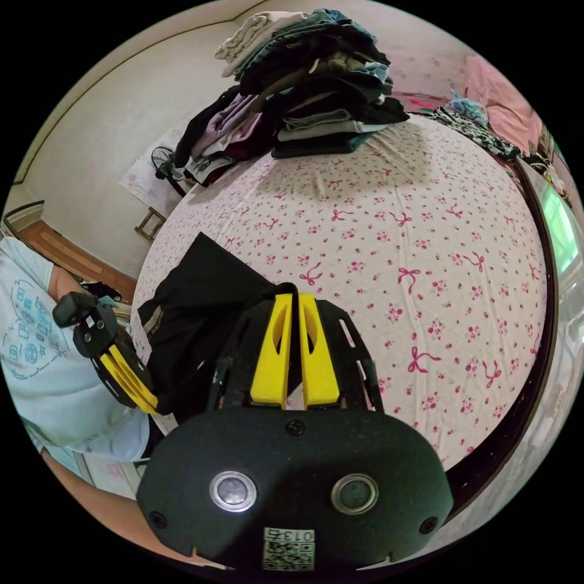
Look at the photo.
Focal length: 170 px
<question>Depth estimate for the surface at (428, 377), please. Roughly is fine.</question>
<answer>It's 11 centimeters away.</answer>
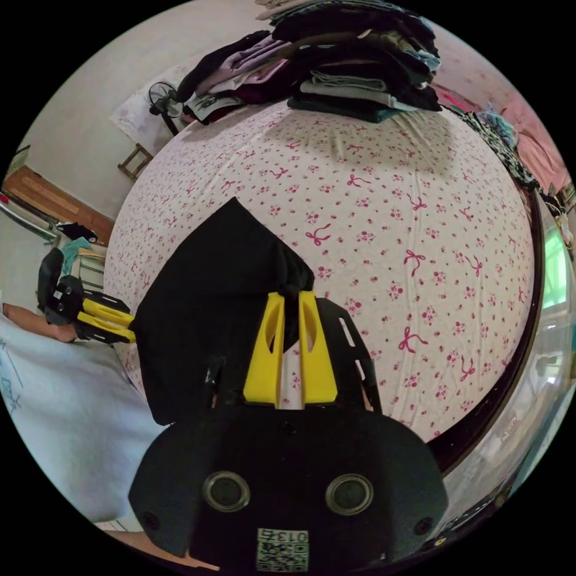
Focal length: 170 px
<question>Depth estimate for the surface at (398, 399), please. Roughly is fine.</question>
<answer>It's 13 centimeters away.</answer>
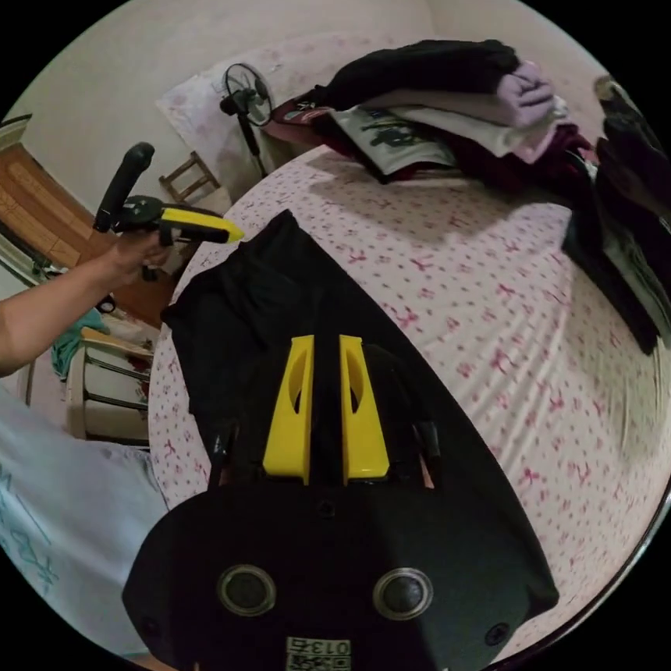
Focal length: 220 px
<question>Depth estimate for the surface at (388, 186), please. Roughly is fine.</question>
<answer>It's 33 centimeters away.</answer>
